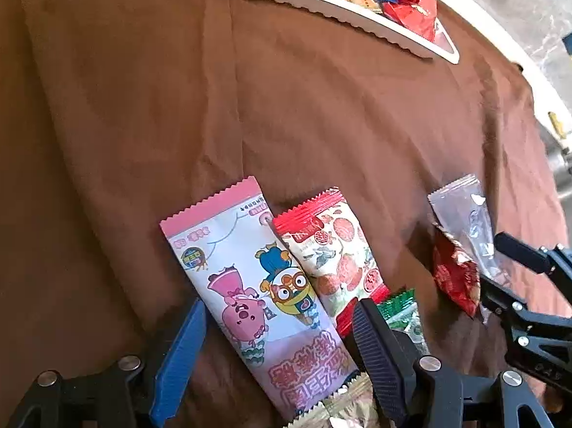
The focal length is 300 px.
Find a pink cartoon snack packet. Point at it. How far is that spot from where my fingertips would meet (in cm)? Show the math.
Where the fingertips would meet: at (282, 306), depth ≈ 13.1 cm
Pink cartoon snack packet: at (248, 285), depth ≈ 14.8 cm
Forward = object depth − fingertip depth = 14.8 − 13.1 = 1.7 cm
Right of the fingertips ≈ -1.7 cm
Down from the fingertips ≈ -0.6 cm
Straight-line distance = √(forward² + right² + down²) = √(1.7² + (-1.7)² + (-0.6)²) = 2.5 cm
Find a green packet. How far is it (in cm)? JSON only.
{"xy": [404, 314], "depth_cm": 17.8}
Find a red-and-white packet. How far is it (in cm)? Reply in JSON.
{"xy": [331, 252], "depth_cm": 16.6}
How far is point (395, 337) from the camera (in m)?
0.089
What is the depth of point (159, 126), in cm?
15.3
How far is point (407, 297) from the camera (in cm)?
18.1
